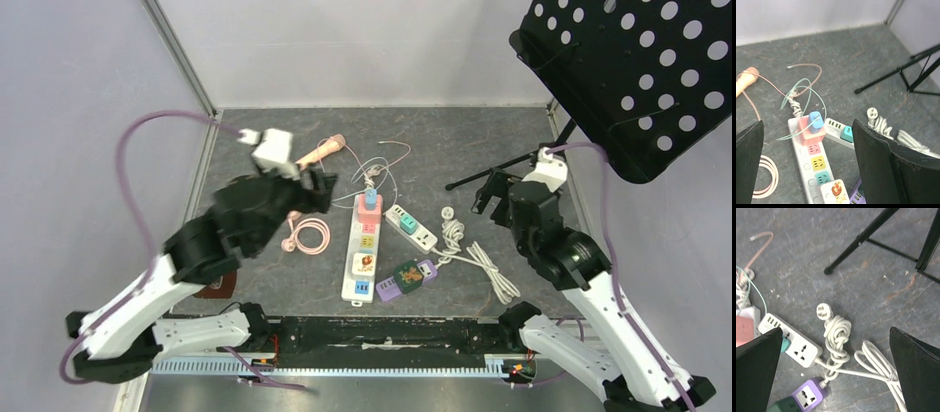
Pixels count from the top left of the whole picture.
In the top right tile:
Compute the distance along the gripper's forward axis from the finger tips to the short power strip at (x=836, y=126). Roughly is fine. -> ~8 in
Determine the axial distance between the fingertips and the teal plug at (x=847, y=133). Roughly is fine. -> ~7 in
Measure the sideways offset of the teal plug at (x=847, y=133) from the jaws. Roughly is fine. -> Right 4 in
